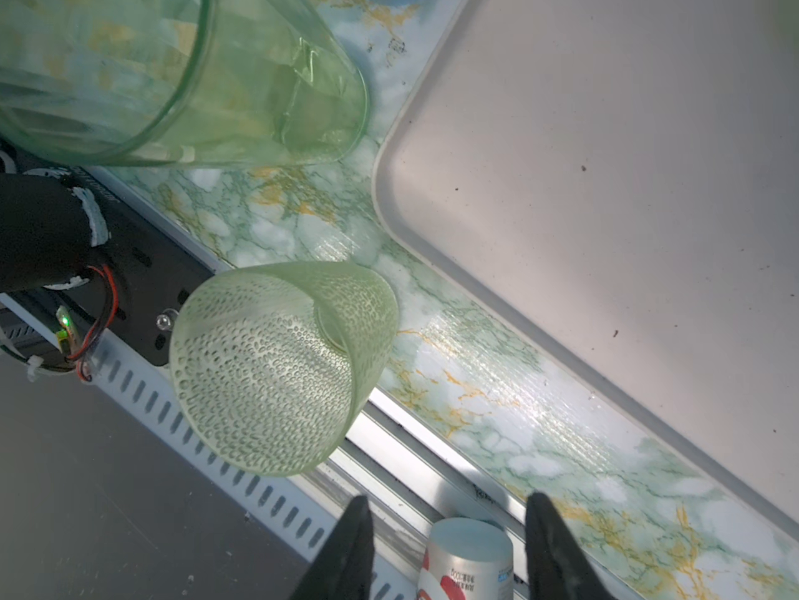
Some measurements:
1. How far must the end effector move forward until its tips are level with the paper cup at (468,589)? I need it in centimeters. Reply in plain English.
The along-axis distance from the fingertips to the paper cup at (468,589) works out to 6.1cm.
2. Please say whether the paper cup at (468,589) lies to the right of the robot's hand.
Yes
